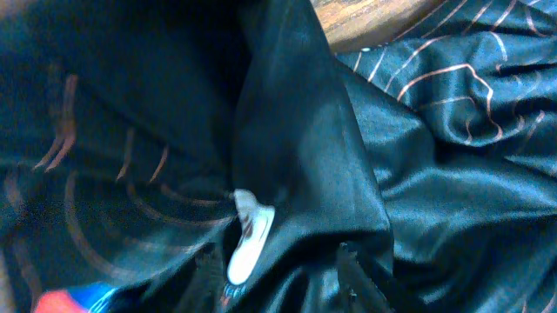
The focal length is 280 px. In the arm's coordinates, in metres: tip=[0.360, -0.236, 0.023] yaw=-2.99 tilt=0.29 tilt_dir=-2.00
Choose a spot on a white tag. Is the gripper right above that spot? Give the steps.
White tag: pixel (246, 248)
Going straight down, the gripper lands at: (272, 238)
Error right in the picture ~ -0.010 m
Error up in the picture ~ -0.002 m
Picture right, in the arm's axes = (cos(yaw), sin(yaw)) = (cos(-2.99), sin(-2.99)) = (-0.989, -0.151)
Picture up, in the arm's axes = (-sin(yaw), cos(yaw)) = (0.151, -0.989)
Move = error right * picture right + error up * picture up = -0.010 * (-0.989, -0.151) + (-0.002) * (0.151, -0.989) = (0.010, 0.003) m
Target = tip + move = (0.360, -0.236) + (0.010, 0.003) = (0.370, -0.233) m
Distance to move = sqrt(0.010**2 + 0.003**2) = 0.010 m
Lined up (within 0.02 m)? 0.010 < 0.02, so yes
